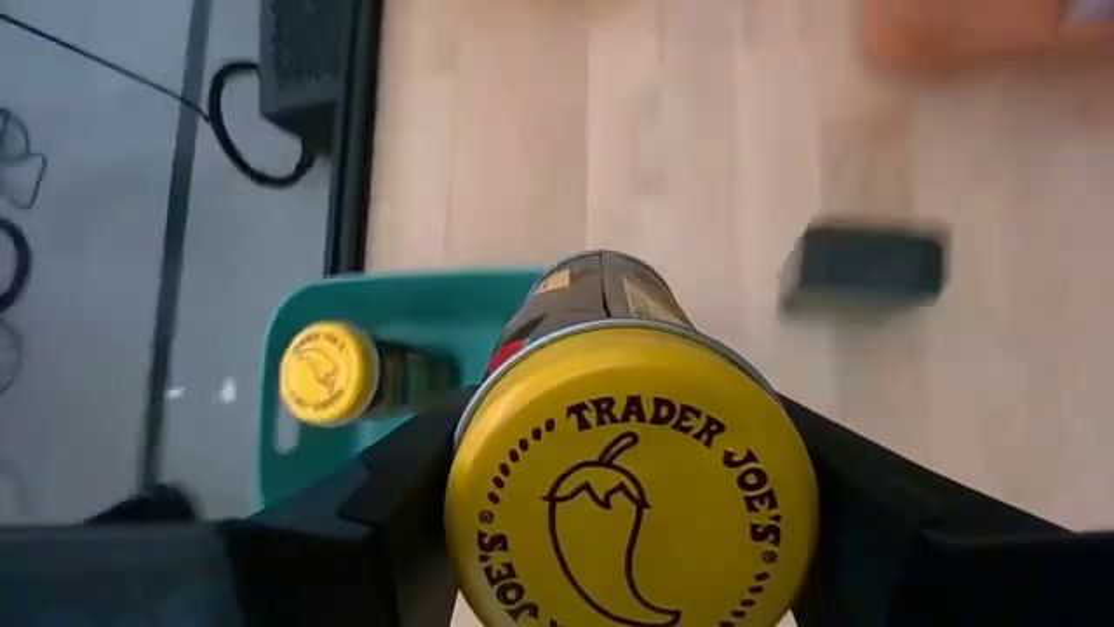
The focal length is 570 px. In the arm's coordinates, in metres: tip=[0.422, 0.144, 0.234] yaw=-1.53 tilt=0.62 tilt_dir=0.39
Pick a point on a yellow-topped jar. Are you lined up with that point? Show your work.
Yellow-topped jar: at (630, 497)
Spot straight below the gripper: (613, 416)
Offset right in the picture: about 0.009 m
Offset up in the picture: about -0.012 m
Picture right, in the arm's axes = (cos(yaw), sin(yaw)) = (cos(-1.53), sin(-1.53)) = (0.041, -0.999)
Picture up, in the arm's axes = (-sin(yaw), cos(yaw)) = (0.999, 0.041)
Move = offset right * picture right + offset up * picture up = 0.009 * (0.041, -0.999) + (-0.012) * (0.999, 0.041) = (-0.012, -0.009) m
New position = tip + move = (0.422, 0.144) + (-0.012, -0.009) = (0.410, 0.135) m
Length of the move = sqrt((-0.012)^2 + (-0.009)^2) = 0.015 m
Lined up (within 0.02 m)? 0.015 < 0.02, so yes
